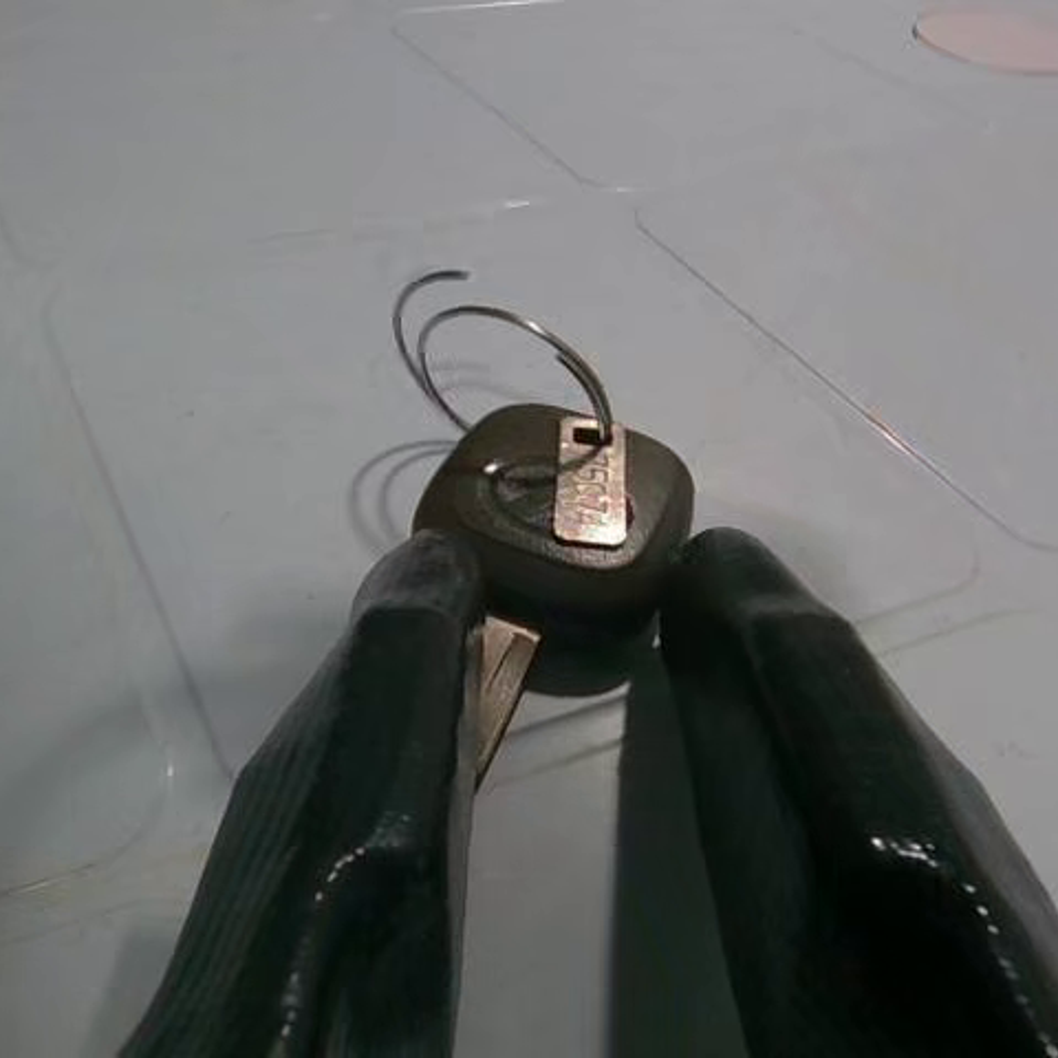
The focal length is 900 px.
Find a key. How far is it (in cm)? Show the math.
Pixel: (574, 523)
Endpoints: (441, 467), (600, 641)
Apparent size = sqrt((600 - 441)^2 + (641 - 467)^2) = 236 px
Actual size: about 3.1 cm
Depth = focal length * actual size / apparent size = 900 * 3.1 / 236 = 11.8 cm
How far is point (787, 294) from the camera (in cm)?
16.2
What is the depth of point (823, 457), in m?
0.129
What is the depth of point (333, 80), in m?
0.213
